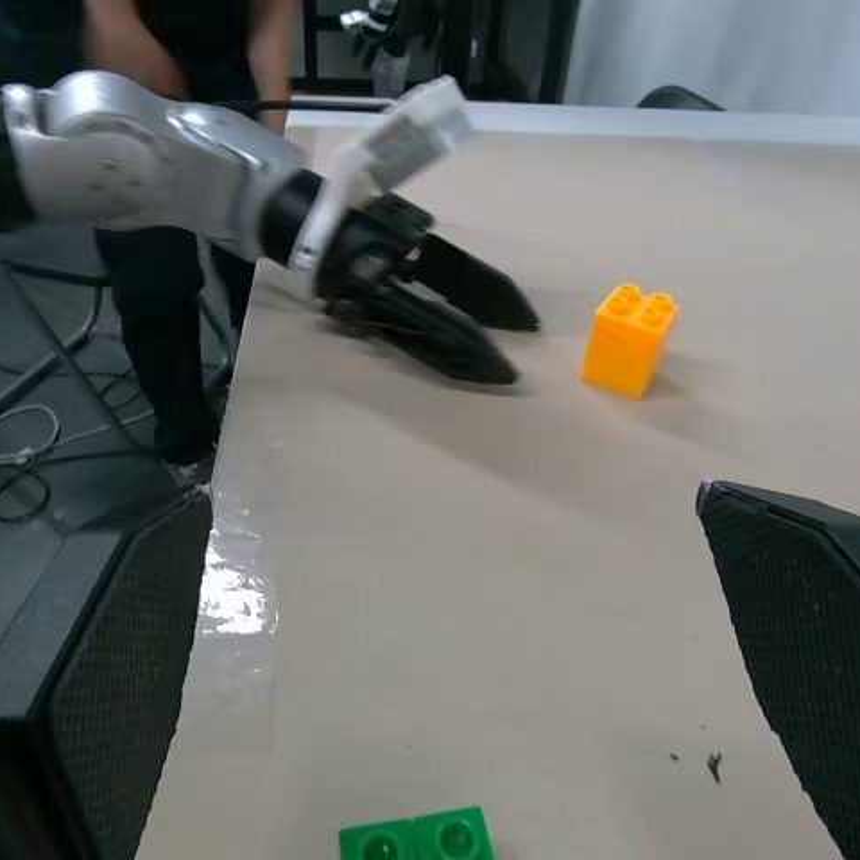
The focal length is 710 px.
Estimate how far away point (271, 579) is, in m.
0.237
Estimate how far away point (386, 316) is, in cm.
33.4
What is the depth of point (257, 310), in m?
0.383
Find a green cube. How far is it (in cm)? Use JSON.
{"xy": [455, 834], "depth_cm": 14.8}
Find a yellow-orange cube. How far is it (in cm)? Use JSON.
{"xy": [631, 321], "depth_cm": 30.7}
